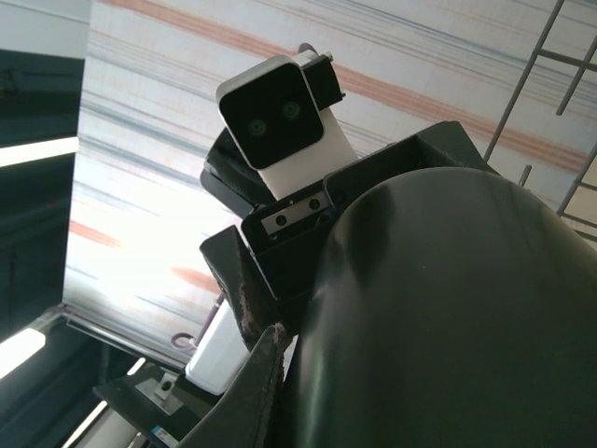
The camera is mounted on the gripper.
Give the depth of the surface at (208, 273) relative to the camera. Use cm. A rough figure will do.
Close to 85 centimetres.
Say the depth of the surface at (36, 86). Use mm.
Roughly 2797 millimetres from the viewpoint.
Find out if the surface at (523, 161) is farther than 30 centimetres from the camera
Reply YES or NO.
YES
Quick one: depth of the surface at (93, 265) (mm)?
Around 916 millimetres.
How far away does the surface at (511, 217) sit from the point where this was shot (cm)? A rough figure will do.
Estimated at 8 centimetres.
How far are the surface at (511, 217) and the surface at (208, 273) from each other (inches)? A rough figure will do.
~32 inches
